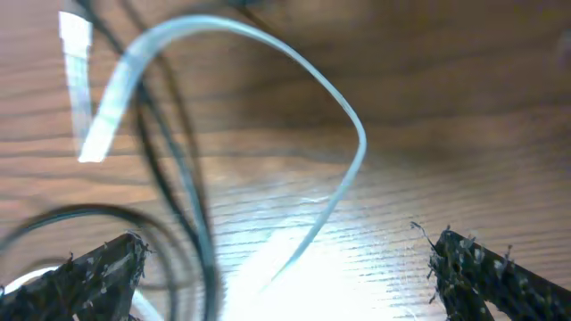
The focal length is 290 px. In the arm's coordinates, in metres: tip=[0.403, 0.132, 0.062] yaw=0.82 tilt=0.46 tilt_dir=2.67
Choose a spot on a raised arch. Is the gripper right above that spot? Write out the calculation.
Raised arch: at (351, 113)
Spot straight below the gripper: (299, 224)
Offset right in the picture ≈ 0.028 m
Offset up in the picture ≈ 0.060 m
Picture right, in the arm's axes = (cos(yaw), sin(yaw)) = (cos(0.82), sin(0.82)) = (0.682, 0.731)
Picture up, in the arm's axes = (-sin(yaw), cos(yaw)) = (-0.731, 0.682)
Move = offset right × picture right + offset up × picture up = 0.028 × (0.682, 0.731) + 0.060 × (-0.731, 0.682) = (-0.025, 0.061) m
Goal = tip + move = (0.403, 0.132) + (-0.025, 0.061) = (0.378, 0.193) m
Distance to move = √((-0.025)² + 0.061²) = 0.066 m
Lined up (within 0.02 m)? 0.066 ≥ 0.02, so no
